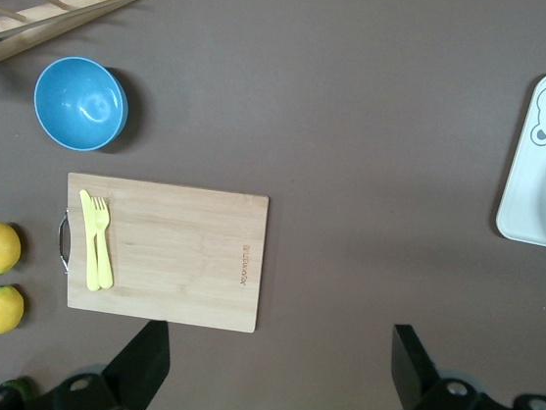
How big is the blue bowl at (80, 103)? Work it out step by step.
True size ≈ 13.2 cm
Opposite edges: (47, 133), (111, 74)
Size in the image = √((111 - 47)² + (133 - 74)²) = 87 px
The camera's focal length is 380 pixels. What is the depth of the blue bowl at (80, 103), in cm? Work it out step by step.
Depth = focal length · true size / size in the image = 380 · 13.2 / 87 = 57.7 cm
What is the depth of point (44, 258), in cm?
65.5
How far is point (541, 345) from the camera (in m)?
0.649
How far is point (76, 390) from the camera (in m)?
0.103
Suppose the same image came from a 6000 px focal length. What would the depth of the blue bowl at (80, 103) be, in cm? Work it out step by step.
Depth = focal length · true size / size in the image = 6000 · 13.2 / 87 = 910.3 cm
